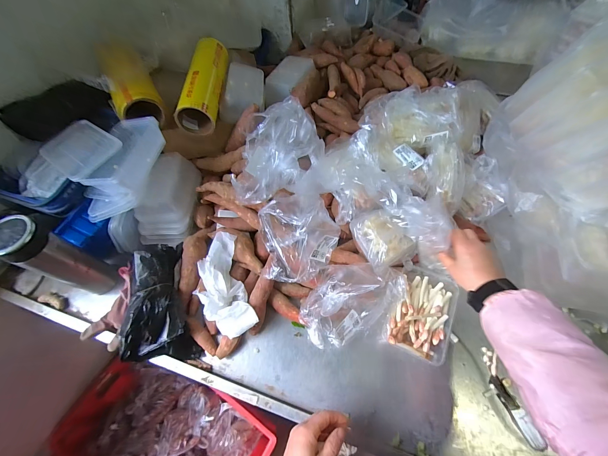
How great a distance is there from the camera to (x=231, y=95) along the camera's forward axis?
64.5 centimetres

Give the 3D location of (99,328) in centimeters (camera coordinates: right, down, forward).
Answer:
(-40.6, 19.9, 54.4)

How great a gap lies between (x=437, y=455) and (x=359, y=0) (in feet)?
3.823

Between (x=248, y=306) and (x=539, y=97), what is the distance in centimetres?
64.2

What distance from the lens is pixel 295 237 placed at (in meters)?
0.572

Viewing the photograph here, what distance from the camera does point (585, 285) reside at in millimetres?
442

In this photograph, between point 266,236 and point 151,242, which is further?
point 151,242

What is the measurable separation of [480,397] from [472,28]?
39.11 inches

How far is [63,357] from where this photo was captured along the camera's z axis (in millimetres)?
885

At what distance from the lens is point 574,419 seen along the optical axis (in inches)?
10.66

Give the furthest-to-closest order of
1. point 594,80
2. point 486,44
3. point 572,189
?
point 486,44 → point 572,189 → point 594,80

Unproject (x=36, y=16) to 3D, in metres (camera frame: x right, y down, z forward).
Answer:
(-0.545, -0.430, 0.558)

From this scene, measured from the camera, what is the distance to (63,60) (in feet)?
2.010

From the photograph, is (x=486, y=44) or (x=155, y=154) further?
(x=486, y=44)

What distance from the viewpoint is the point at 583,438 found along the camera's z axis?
0.260 m

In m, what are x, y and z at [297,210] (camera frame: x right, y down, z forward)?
(-0.014, -0.037, 0.567)

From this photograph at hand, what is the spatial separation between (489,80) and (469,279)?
2.807 feet

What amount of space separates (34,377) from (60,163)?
2.382 ft

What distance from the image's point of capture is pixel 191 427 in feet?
3.133

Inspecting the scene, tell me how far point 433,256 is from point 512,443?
0.322m

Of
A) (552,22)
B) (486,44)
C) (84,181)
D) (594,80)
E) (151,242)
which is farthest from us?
(486,44)

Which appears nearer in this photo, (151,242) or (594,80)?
(594,80)

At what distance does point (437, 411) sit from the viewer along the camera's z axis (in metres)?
0.479
